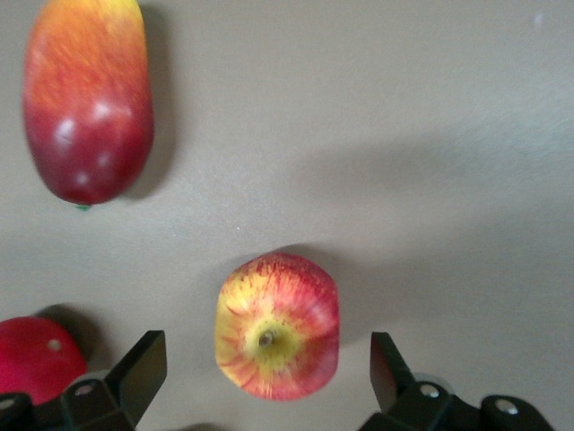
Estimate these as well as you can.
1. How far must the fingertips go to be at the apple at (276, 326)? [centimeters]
1.4 centimeters.
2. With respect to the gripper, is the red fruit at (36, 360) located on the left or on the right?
Left.
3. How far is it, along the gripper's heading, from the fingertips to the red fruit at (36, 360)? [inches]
1.2 inches.
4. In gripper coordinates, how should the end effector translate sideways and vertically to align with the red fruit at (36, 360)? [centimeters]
Left by 13.4 centimeters, down by 2.1 centimeters.
